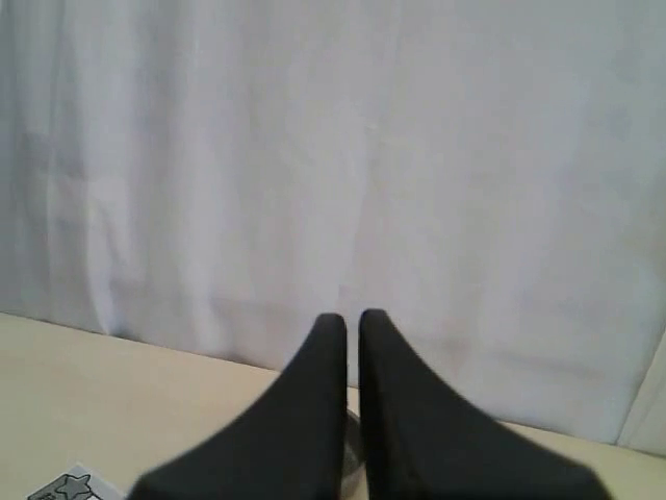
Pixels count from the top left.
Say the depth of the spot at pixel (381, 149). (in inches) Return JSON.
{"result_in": 30.1}
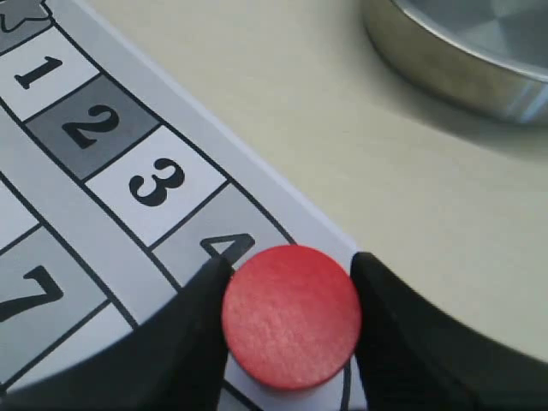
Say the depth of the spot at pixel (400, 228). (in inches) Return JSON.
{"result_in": 7.2}
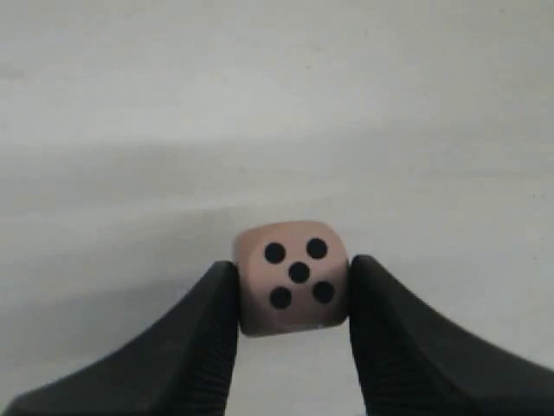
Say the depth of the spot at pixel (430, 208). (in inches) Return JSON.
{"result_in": 9.0}
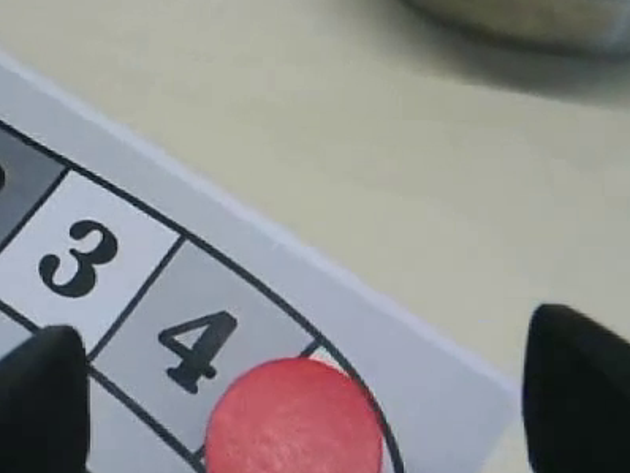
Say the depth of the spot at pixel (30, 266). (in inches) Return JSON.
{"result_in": 8.8}
